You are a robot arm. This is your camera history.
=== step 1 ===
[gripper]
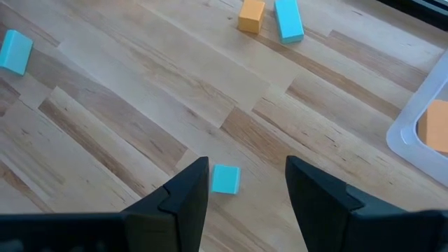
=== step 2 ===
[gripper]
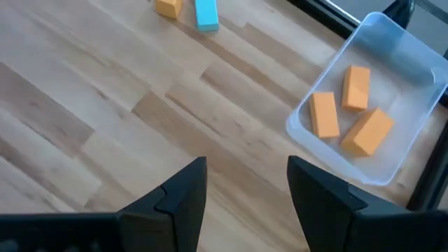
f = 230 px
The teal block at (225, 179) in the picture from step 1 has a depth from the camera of 261 millimeters.
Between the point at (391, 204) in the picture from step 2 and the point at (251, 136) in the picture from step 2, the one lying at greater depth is the point at (251, 136) in the picture from step 2.
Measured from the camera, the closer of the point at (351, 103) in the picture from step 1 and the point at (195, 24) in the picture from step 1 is the point at (351, 103) in the picture from step 1.
